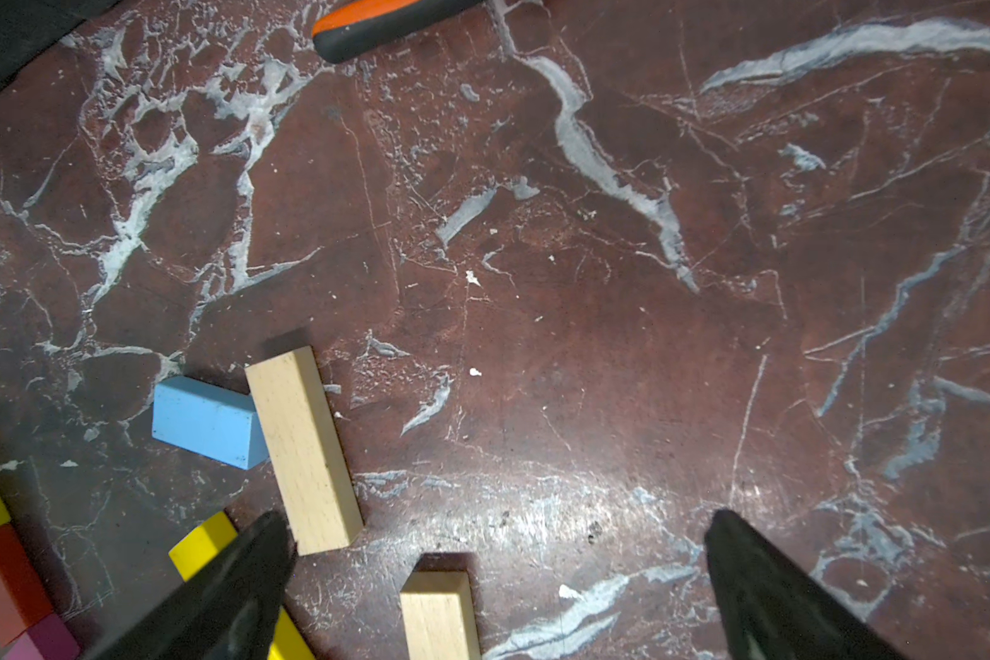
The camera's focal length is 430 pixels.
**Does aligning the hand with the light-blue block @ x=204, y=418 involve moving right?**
no

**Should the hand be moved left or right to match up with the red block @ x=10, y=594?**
left

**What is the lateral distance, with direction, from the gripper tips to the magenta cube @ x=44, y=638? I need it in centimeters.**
left by 27.5

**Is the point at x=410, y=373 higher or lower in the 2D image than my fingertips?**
higher

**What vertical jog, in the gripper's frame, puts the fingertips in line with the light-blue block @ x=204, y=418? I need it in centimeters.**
down by 6.2

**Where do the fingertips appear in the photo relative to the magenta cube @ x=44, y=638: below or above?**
above

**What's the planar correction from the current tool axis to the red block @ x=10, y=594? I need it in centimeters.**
left by 29.4, down by 18.0

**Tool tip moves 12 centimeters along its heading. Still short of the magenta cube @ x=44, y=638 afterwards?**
no

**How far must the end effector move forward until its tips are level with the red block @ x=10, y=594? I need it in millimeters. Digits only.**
88

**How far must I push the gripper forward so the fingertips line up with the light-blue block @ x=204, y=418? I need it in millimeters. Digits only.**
101

